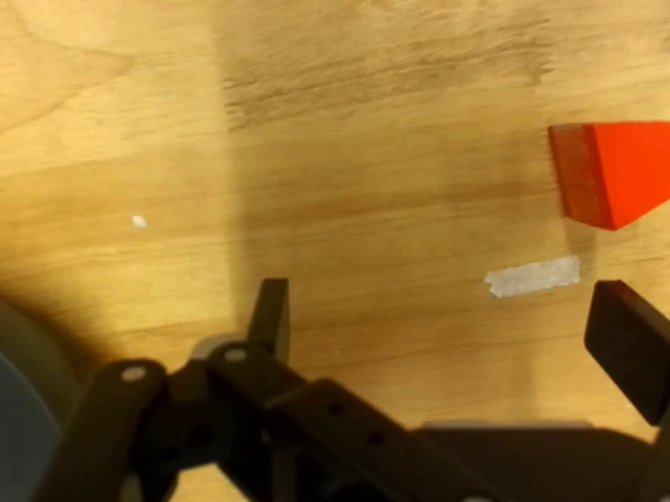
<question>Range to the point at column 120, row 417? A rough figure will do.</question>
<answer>9 cm</answer>
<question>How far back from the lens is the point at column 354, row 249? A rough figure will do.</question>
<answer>24 cm</answer>
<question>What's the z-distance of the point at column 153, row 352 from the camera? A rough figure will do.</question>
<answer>25 cm</answer>
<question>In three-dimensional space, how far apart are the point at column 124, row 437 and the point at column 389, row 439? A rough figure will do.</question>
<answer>4 cm</answer>
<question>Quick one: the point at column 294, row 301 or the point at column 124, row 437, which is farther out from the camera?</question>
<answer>the point at column 294, row 301</answer>
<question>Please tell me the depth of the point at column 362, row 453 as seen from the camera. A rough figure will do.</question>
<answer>8 cm</answer>
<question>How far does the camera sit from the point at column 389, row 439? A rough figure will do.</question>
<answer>8 cm</answer>
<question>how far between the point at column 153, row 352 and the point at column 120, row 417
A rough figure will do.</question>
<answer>17 cm</answer>
